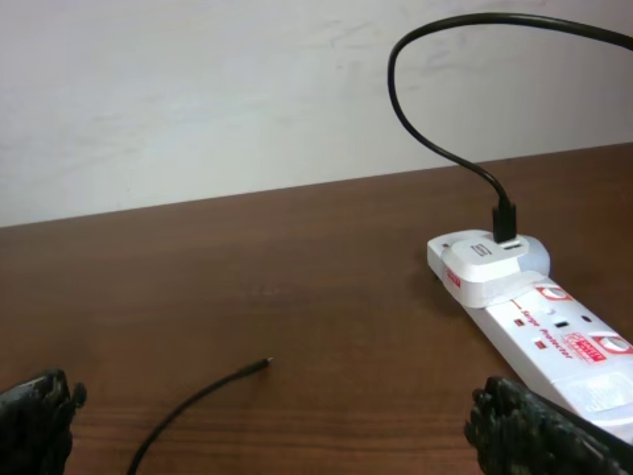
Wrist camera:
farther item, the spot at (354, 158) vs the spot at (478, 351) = spot at (354, 158)
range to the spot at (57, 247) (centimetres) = 58.1
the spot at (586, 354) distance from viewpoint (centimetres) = 27.1
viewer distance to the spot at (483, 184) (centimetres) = 54.6
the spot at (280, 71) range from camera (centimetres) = 54.8
